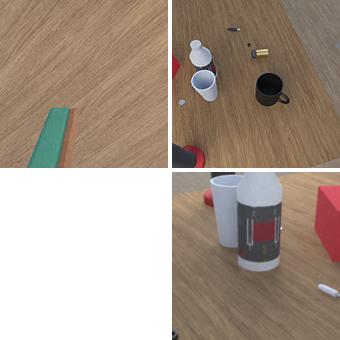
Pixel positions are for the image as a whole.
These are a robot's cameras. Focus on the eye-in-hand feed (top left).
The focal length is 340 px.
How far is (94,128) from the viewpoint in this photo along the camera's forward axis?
22.50 inches

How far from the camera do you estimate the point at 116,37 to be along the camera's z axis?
464mm

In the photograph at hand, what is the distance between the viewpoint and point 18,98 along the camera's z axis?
548mm

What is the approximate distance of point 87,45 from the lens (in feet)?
1.566

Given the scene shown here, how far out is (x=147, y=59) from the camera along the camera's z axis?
1.572 ft

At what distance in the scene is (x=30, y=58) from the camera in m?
0.501

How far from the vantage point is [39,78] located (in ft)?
1.709

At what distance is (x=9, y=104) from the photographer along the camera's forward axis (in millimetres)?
558
